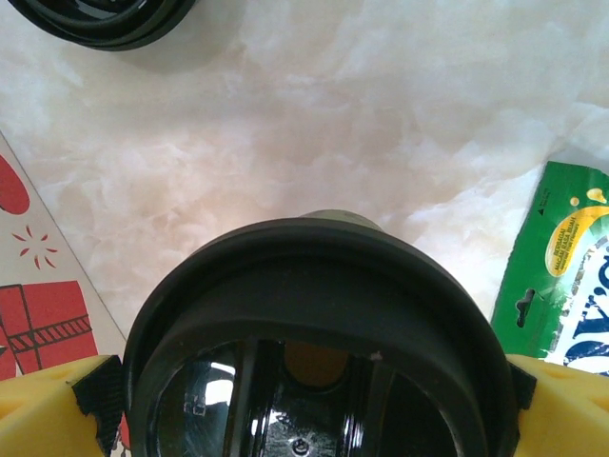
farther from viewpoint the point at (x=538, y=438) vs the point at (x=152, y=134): point at (x=152, y=134)
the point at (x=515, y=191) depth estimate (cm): 17.1
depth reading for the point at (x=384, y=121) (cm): 17.2
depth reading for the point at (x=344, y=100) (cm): 17.2
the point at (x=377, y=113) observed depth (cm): 17.1
